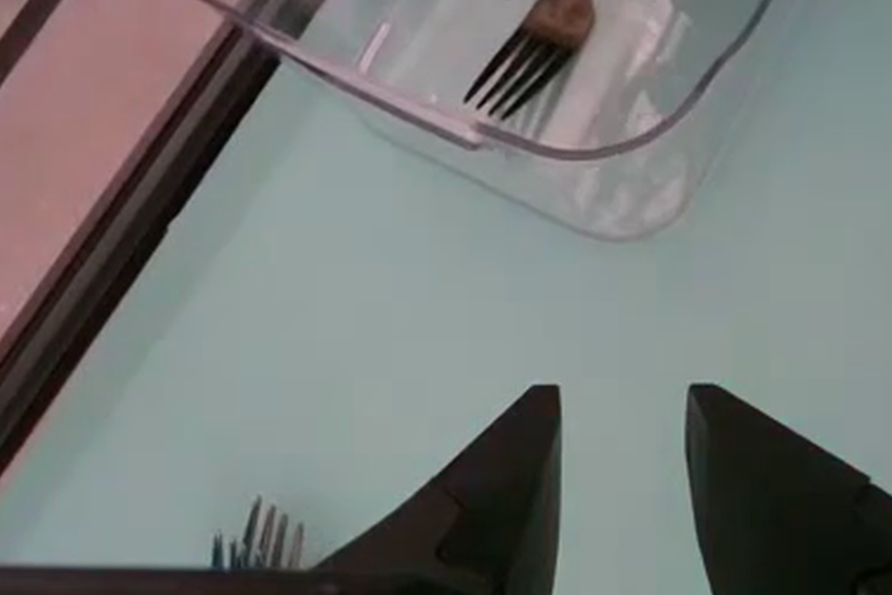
Prompt: Is the gripper to the left of the dark fork seen at (x=522, y=62) in the image?
Response: no

Prompt: What's the approach distance from the fingertips to the dark fork seen at (x=522, y=62)?
Response: The dark fork seen at (x=522, y=62): 0.214 meters.

Prompt: The dark fork seen at (x=522, y=62) relative to the end effector axis, up/down, as seen from the wrist camera?
Response: Go 0.034 meters up.

